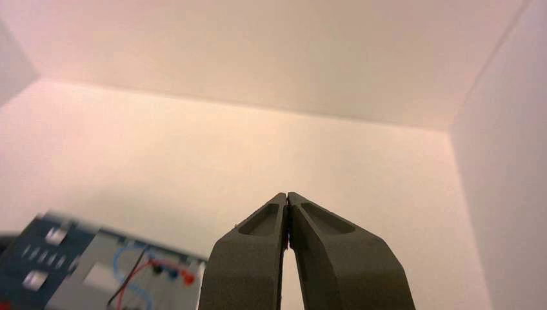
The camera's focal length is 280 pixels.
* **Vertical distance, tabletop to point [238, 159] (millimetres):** 0
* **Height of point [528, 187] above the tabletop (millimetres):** 125
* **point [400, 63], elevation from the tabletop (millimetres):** 153
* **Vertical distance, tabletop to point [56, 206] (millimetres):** 0
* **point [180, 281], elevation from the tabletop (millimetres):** 86
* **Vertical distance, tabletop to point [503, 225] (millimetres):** 60
